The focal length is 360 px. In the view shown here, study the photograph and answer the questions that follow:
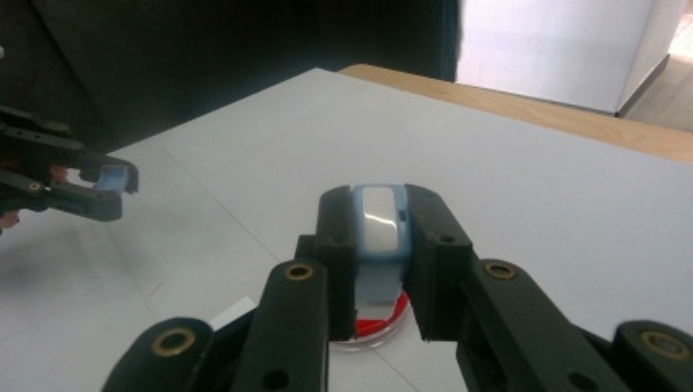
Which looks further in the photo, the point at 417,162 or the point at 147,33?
the point at 147,33

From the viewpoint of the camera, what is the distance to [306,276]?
2.70 inches

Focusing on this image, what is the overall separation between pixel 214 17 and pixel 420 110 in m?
0.908

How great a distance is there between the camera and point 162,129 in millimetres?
1119

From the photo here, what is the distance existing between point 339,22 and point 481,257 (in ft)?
4.169

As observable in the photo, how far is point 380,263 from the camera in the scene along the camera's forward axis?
8.3 cm

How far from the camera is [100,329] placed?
0.810 ft

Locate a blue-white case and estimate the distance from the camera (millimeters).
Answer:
(380, 219), 88 millimeters

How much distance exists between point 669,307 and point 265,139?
0.390 metres

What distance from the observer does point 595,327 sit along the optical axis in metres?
0.200

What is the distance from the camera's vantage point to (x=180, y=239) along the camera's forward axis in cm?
31.1

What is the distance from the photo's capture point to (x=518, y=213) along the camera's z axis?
0.915 ft

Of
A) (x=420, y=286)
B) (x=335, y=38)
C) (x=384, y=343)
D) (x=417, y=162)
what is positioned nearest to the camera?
(x=420, y=286)

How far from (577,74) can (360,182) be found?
1474 mm

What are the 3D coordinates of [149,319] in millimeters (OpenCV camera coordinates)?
(-138, 87, 248)

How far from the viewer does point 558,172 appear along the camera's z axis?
0.311 meters

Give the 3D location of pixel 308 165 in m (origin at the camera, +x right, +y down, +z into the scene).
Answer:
(-0.040, -0.031, 0.376)
